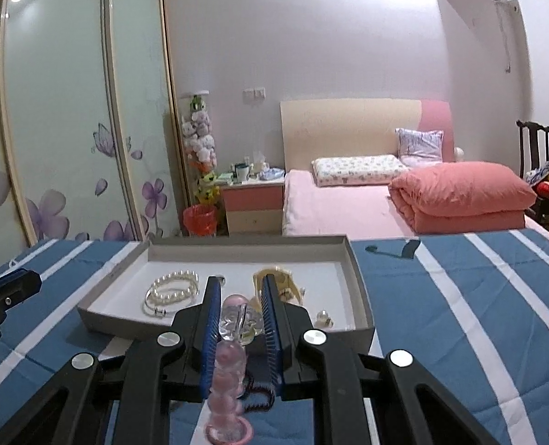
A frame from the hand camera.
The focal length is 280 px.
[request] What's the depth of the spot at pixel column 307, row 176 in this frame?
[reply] It's 2061 mm away.
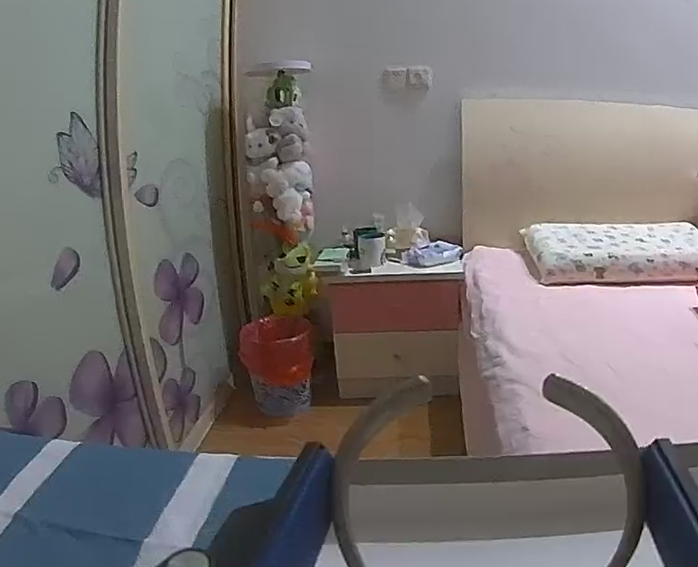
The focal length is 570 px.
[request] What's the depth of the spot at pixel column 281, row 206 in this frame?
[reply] It's 2001 mm away.
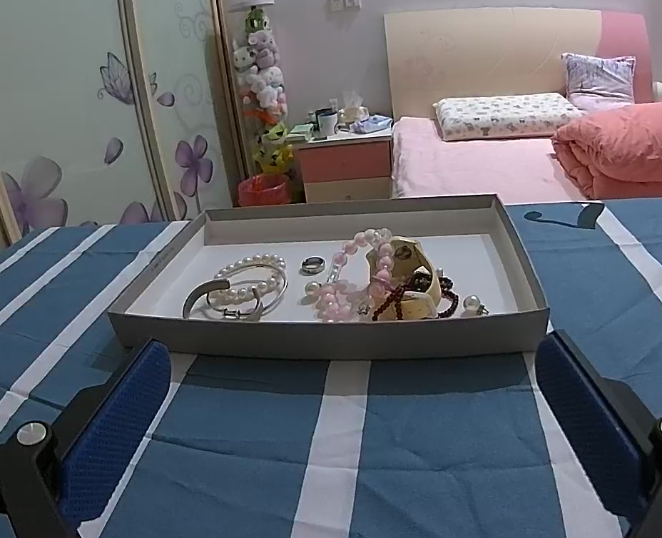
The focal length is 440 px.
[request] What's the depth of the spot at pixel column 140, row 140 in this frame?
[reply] It's 1537 mm away.
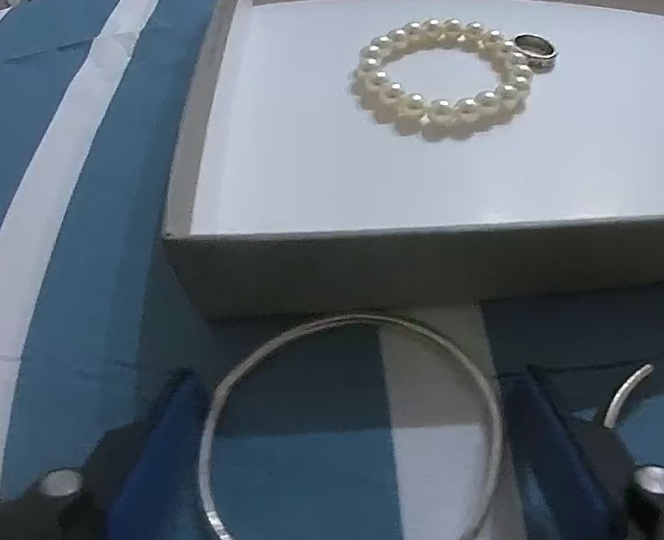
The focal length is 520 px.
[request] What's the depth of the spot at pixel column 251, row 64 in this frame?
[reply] It's 205 mm away.
